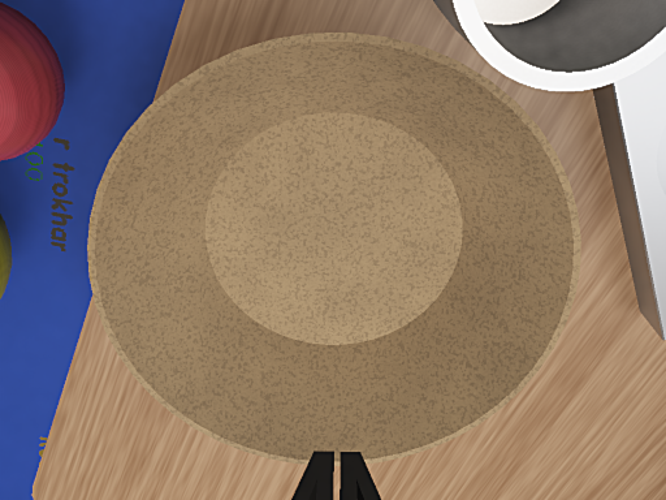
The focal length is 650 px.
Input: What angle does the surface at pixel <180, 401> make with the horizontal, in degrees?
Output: 51°
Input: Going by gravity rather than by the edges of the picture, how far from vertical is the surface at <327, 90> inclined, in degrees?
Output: 40°
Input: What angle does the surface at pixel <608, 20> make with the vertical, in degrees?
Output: 1°
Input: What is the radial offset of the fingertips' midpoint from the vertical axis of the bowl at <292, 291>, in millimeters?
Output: 4 mm
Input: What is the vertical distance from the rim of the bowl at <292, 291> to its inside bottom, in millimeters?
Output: 30 mm
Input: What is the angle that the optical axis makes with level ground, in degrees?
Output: 63°
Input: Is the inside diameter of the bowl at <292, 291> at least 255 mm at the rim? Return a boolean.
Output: false
